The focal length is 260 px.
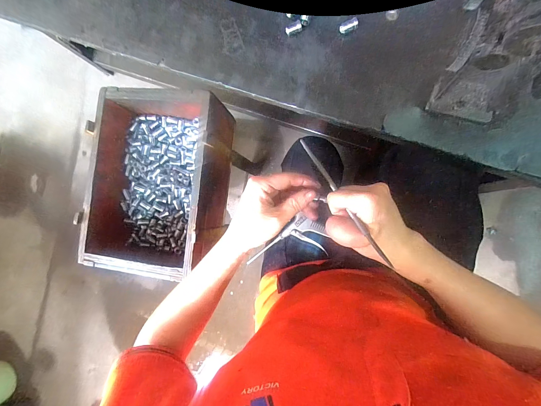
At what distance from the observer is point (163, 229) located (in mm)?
606

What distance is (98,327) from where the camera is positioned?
115.2cm

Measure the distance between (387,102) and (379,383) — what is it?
350mm

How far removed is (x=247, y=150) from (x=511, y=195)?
0.90m

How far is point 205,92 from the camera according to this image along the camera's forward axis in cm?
48.6

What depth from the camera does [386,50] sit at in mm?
375

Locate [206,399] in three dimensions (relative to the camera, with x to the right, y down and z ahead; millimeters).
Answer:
(-53, 162, 216)

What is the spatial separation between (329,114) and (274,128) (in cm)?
58.9

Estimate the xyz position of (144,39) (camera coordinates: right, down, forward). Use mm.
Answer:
(-217, -281, 450)

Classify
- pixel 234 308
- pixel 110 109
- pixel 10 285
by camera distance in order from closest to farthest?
1. pixel 110 109
2. pixel 234 308
3. pixel 10 285

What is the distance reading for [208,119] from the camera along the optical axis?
0.49 m

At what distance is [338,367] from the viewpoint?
219 mm

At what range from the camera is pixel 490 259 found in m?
0.89

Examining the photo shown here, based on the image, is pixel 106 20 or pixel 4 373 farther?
pixel 4 373

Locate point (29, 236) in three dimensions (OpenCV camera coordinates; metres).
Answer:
(-1.151, 0.161, 1.254)

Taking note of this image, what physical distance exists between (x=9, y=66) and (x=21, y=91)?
128 millimetres

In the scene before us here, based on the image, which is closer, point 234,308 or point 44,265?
point 234,308

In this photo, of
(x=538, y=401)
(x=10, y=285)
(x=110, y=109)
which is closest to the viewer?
(x=538, y=401)

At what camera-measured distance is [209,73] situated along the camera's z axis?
0.43 metres

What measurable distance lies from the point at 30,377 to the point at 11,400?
0.13 metres

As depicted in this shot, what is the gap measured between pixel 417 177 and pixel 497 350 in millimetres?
312

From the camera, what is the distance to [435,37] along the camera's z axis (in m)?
0.35

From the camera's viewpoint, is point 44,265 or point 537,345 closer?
point 537,345
